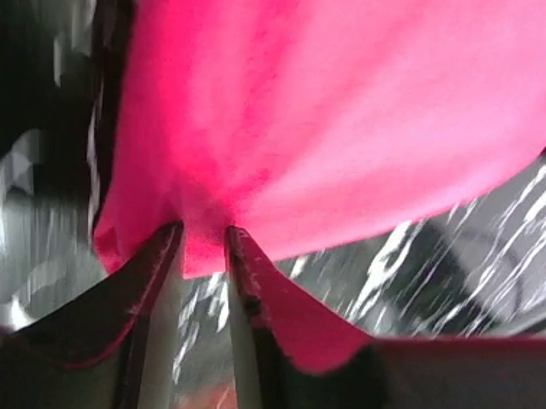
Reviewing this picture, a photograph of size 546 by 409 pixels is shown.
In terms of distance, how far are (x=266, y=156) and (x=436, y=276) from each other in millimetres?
202

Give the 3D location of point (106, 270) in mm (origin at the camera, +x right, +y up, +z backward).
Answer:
(-44, -17, -145)

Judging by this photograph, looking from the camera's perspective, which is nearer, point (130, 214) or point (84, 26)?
point (84, 26)

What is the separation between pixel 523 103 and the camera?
0.21 metres

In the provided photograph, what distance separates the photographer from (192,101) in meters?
0.12

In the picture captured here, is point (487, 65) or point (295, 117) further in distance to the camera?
point (487, 65)

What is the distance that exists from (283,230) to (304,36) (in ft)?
0.23

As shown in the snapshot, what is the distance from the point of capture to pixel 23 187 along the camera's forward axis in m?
0.12

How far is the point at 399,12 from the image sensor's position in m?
0.14

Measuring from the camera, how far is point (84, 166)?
0.396ft

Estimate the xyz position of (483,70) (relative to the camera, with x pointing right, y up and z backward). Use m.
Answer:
(0.065, 0.042, -0.180)

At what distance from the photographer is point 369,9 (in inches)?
5.28

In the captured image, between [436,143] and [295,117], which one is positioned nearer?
[295,117]

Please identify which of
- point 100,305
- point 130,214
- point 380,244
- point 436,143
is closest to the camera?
point 100,305

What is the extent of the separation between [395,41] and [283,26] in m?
0.04

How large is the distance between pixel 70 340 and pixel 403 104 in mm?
126

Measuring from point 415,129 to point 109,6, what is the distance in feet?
0.37

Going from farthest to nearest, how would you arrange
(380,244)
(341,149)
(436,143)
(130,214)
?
(380,244) → (436,143) → (341,149) → (130,214)

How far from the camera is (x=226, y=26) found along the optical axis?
115mm

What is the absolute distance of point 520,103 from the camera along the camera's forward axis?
0.21 m

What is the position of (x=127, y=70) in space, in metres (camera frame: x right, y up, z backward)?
(-0.029, 0.027, -0.110)

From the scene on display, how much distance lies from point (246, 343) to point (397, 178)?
0.14 meters

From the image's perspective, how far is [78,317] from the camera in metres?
0.08
